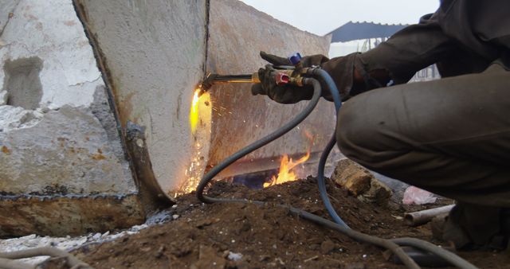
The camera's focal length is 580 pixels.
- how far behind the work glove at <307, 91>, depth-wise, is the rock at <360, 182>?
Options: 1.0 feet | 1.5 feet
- 1.0 feet
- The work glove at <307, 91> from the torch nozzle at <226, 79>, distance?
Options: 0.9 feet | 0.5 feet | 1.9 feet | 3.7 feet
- 0.9 feet
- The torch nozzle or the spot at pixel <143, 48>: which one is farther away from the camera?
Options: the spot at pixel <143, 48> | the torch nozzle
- the torch nozzle
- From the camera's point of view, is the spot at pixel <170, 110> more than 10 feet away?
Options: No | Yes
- No
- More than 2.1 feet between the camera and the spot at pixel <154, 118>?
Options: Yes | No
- Yes
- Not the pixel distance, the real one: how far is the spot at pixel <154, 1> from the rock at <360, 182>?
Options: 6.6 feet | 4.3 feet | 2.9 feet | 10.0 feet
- 2.9 feet
